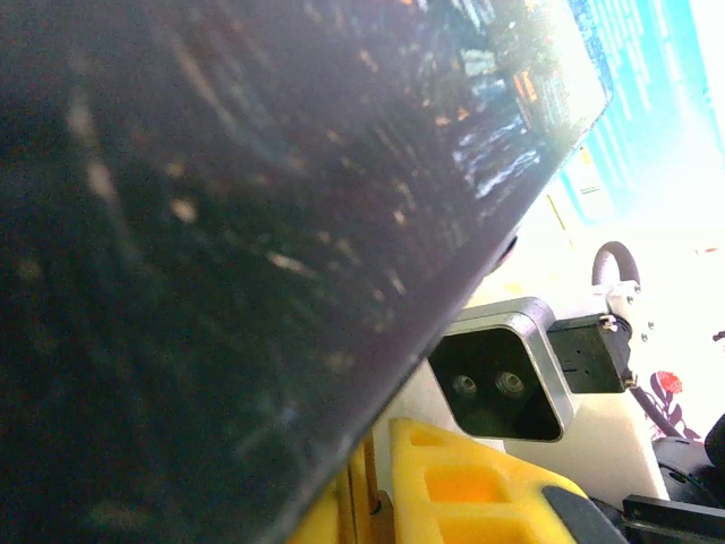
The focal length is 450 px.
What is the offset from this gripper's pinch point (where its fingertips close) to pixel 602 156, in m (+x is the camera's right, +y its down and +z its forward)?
(0.175, -0.114, 0.230)

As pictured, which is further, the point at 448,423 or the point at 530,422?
the point at 448,423

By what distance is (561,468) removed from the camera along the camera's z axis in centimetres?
15.6

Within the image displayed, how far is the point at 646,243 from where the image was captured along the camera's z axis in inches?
14.19

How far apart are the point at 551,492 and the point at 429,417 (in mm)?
129

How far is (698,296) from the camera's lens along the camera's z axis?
0.528m

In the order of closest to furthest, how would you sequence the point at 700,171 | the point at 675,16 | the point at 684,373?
1. the point at 675,16
2. the point at 700,171
3. the point at 684,373

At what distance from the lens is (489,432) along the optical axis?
15.5 cm

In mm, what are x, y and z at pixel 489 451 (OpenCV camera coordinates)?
(21, 30, 74)

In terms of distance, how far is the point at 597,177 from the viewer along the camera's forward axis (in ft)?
1.106

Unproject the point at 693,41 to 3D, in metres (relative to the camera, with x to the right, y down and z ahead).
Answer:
(0.192, -0.133, 0.255)

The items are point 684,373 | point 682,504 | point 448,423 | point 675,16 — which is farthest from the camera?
point 684,373

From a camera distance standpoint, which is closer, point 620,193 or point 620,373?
point 620,373

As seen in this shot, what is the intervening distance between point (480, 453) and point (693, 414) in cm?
60.8

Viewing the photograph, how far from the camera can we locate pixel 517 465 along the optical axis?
0.069 metres

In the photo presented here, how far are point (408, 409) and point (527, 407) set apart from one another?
0.051m

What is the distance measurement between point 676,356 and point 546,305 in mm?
518

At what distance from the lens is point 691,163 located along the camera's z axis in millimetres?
302

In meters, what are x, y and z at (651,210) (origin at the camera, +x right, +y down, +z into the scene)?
(0.222, -0.047, 0.338)

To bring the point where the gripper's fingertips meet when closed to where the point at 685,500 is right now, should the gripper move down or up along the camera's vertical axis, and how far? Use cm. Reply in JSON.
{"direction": "down", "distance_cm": 5.6}

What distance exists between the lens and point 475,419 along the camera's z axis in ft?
0.517

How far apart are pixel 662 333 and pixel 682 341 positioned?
2.2 cm

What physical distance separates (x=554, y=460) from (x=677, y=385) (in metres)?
0.502

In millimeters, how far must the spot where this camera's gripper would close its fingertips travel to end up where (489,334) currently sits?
61

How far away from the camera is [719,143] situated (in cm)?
28.5

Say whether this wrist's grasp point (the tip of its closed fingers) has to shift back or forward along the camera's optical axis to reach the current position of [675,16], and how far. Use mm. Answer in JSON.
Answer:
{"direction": "forward", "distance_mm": 156}

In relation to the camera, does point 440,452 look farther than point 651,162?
No
